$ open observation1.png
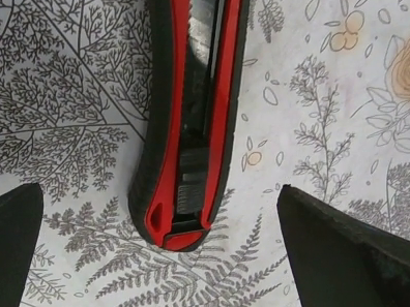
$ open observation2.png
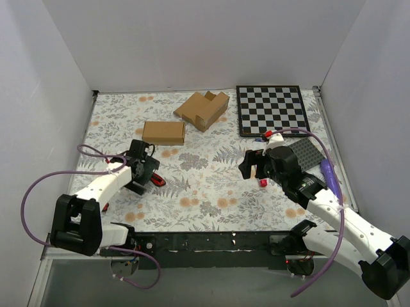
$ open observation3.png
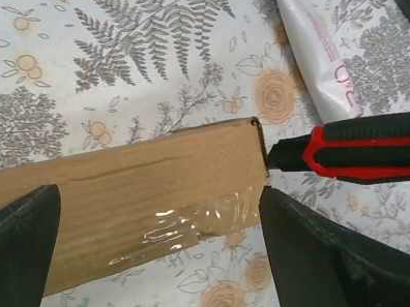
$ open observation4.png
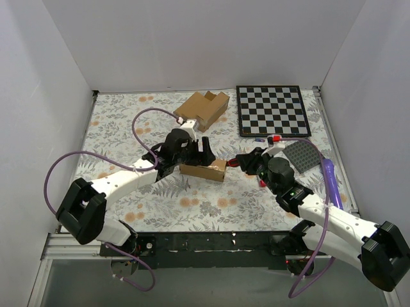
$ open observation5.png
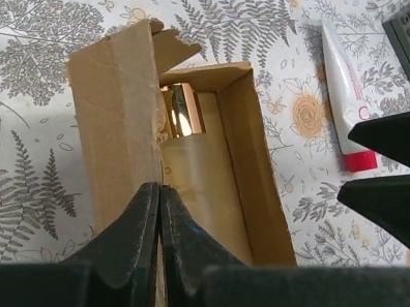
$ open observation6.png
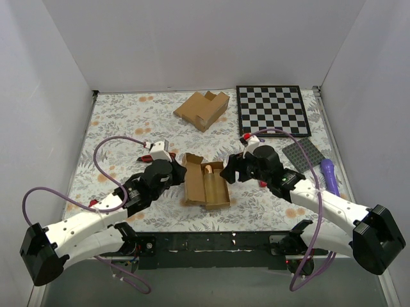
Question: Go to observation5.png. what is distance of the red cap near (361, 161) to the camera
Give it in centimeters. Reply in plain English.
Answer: About 41.4 cm.

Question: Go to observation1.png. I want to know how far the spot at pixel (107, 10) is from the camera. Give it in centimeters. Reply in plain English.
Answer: It's about 13.4 cm away.

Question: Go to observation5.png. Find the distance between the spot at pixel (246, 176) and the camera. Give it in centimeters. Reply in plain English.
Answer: The depth is 33.4 cm.

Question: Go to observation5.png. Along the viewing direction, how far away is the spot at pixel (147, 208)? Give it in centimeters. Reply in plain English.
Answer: About 11.5 cm from the camera.

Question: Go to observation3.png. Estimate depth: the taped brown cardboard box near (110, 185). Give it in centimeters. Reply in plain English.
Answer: The depth is 16.7 cm.

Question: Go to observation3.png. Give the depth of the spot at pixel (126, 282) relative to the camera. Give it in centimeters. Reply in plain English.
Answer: It's 26.8 cm away.

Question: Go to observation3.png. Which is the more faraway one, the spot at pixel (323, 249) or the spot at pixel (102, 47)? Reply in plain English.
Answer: The spot at pixel (102, 47).

